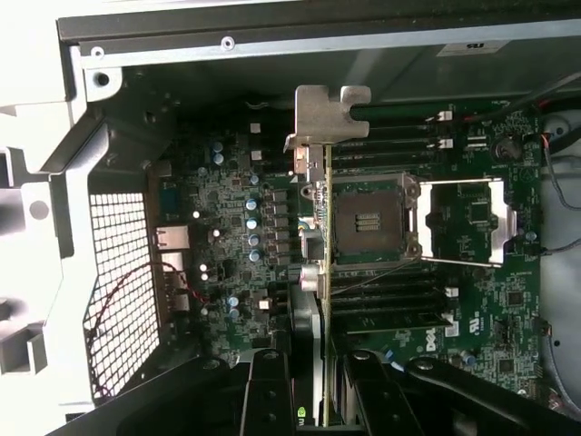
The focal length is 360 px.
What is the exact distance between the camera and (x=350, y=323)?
281 mm

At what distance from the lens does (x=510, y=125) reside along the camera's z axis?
0.929ft

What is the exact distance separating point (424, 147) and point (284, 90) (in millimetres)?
119

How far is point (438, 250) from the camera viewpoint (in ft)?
0.961

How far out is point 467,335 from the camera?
0.300 metres

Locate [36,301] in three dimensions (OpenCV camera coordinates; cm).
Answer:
(-22.3, 6.9, 31.2)

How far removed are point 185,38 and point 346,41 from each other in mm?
61

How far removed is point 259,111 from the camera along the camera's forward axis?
282mm

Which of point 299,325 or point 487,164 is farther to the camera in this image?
point 487,164

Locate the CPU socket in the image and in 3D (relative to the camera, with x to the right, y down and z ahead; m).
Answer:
(369, 218), at (0.064, -0.003, 0.288)

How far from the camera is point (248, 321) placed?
299mm

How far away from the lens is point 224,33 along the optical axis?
0.440 ft

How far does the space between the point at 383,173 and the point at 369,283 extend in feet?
0.294

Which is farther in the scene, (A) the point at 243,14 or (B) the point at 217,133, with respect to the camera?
(B) the point at 217,133

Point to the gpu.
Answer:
[323, 245]

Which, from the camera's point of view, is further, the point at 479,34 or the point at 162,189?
the point at 162,189

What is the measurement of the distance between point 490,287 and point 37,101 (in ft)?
1.068

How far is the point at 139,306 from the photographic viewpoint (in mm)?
234

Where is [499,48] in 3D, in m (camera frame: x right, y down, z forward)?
(0.105, -0.087, 0.176)
